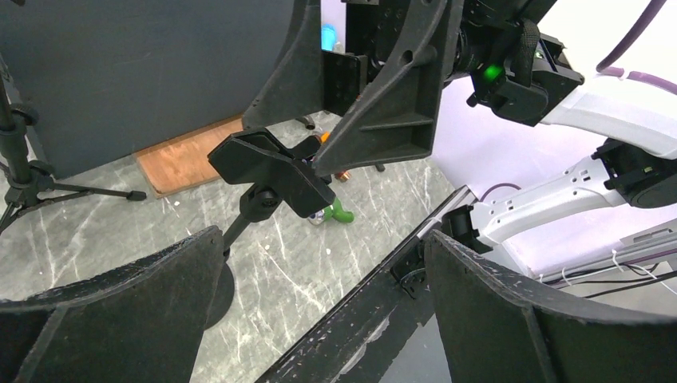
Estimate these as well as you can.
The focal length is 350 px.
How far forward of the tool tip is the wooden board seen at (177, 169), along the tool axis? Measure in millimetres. Estimated 255mm.
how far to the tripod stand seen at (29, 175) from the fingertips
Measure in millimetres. It's 356mm.
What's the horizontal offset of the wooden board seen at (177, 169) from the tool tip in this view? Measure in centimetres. It comes to 22.6cm left.
